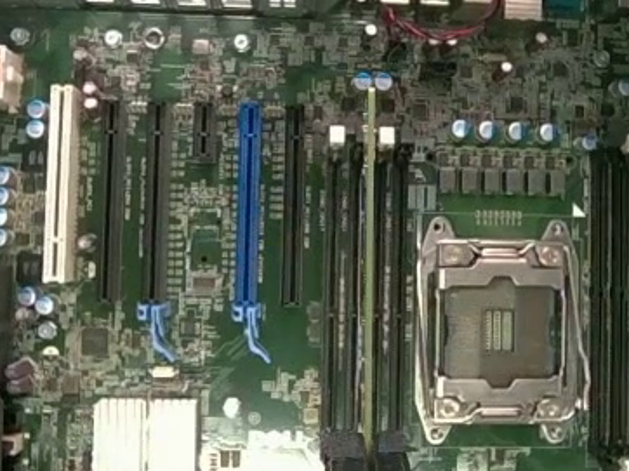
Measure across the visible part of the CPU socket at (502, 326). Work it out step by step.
Real span ≈ 8.3 cm
Endpoints: (502, 240), (502, 423)
Apparent span = 423 - 240 = 183 px
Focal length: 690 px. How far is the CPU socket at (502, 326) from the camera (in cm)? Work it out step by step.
Depth = focal length × real span / apparent span = 690 × 8.3 / 183 = 31.3 cm
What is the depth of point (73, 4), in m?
0.307
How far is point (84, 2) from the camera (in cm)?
30.5
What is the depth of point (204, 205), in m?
0.312
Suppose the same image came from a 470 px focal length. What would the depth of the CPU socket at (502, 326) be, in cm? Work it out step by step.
Depth = focal length × real span / apparent span = 470 × 8.3 / 183 = 21.3 cm
